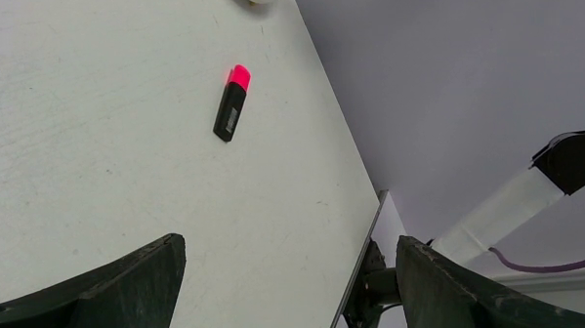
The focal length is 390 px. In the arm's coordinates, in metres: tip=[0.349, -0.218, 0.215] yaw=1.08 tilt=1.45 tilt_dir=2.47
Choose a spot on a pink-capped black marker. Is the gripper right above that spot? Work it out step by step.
Pink-capped black marker: pixel (238, 79)
Where the gripper would land: (36, 301)
Gap right in the picture ≈ 0.133 m
Gap up in the picture ≈ 0.289 m
Picture right, in the arm's axes = (cos(yaw), sin(yaw)) = (cos(1.08), sin(1.08)) = (0.471, 0.882)
Picture up, in the arm's axes = (-sin(yaw), cos(yaw)) = (-0.882, 0.471)
Move = gap right · picture right + gap up · picture up = 0.133 · (0.471, 0.882) + 0.289 · (-0.882, 0.471) = (-0.192, 0.253) m
Goal = tip + move = (0.349, -0.218) + (-0.192, 0.253) = (0.157, 0.035) m
Distance to move = √((-0.192)² + 0.253²) = 0.318 m
Lined up (within 0.02 m)? 0.318 ≥ 0.02, so no
